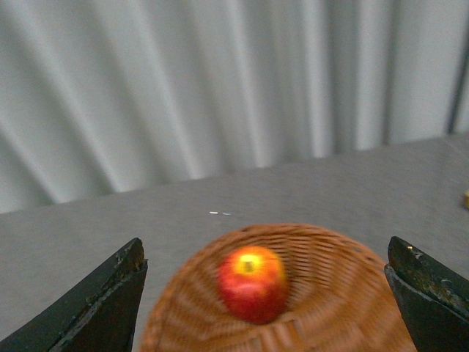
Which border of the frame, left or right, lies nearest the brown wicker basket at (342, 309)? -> right
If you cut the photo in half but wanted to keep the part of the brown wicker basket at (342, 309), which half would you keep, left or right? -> right
